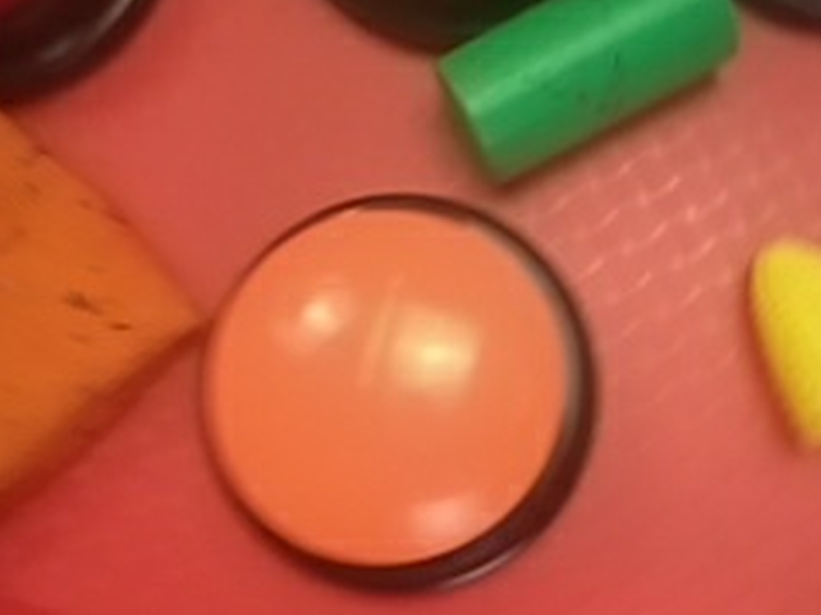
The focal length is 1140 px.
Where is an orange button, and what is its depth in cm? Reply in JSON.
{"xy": [400, 386], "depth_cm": 22.1}
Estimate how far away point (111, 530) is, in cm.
25.2
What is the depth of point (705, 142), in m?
0.261
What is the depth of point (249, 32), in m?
0.258
